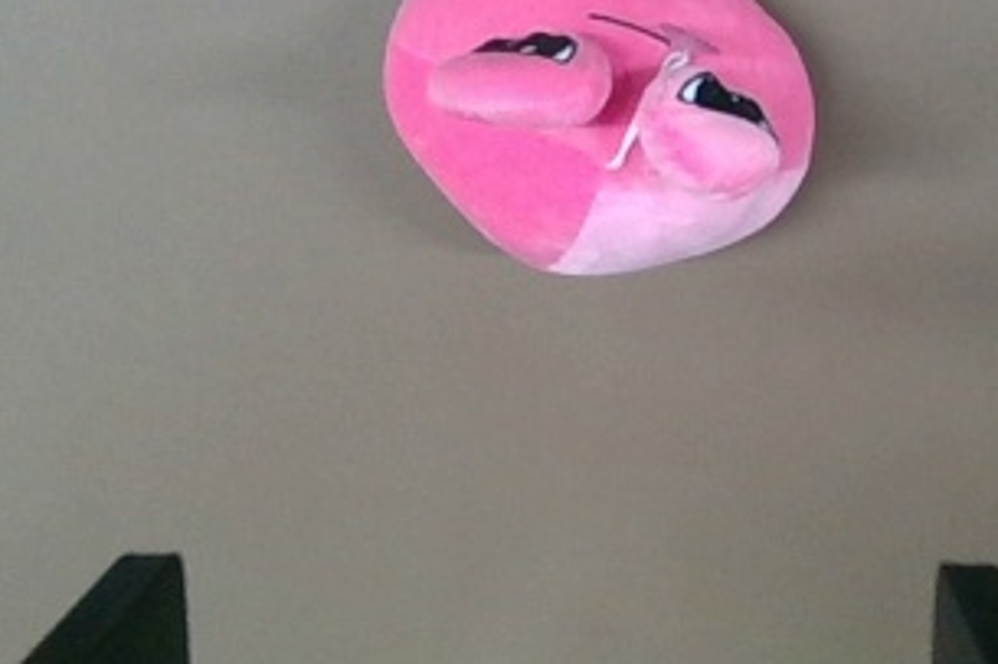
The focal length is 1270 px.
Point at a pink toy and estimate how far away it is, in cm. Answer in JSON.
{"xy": [590, 86], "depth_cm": 44.0}
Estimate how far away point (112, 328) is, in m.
0.67
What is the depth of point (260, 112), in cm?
64.0
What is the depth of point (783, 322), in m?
0.64
